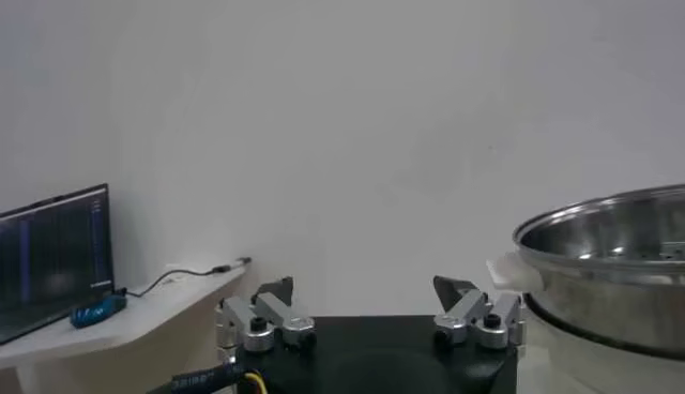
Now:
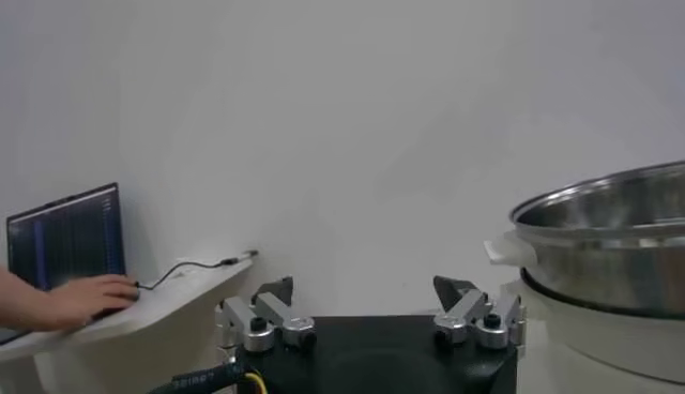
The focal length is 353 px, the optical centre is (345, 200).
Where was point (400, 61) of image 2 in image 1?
[401, 68]
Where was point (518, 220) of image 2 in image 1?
[522, 240]
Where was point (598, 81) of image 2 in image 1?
[603, 95]
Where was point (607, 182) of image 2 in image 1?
[613, 202]
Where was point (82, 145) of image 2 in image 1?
[72, 144]
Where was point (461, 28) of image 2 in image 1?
[465, 36]
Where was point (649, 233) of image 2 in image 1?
[667, 268]
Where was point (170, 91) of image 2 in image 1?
[164, 92]
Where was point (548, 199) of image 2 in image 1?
[553, 217]
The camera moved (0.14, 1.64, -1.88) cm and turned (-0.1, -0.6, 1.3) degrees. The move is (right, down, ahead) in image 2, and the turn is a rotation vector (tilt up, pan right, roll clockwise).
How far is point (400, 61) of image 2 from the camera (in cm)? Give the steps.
Same point in image 1: (401, 68)
Lens distortion: small
With the camera's turn undone = (401, 68) rotated by (0.1, 0.6, -1.3) degrees = (402, 66)
Parallax in y = 66 - 61 = 5 px, too small to triangulate
Depth ≈ 71.2 cm
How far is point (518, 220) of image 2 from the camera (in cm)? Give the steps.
Same point in image 1: (522, 240)
Lens distortion: small
With the camera's turn undone = (522, 240) rotated by (0.1, 0.6, -1.3) degrees = (527, 235)
Parallax in y = 235 - 220 = 15 px
Pixels from centre = 235 - 200 = 35 px
Depth = (focal length · move down - pixels from centre · move ahead) / parallax = (353 · 1.64 - 35 · (-1.88)) / 15 = (578.92 - (-65.8)) / 15 = 644.72 / 15 = 43.0 cm
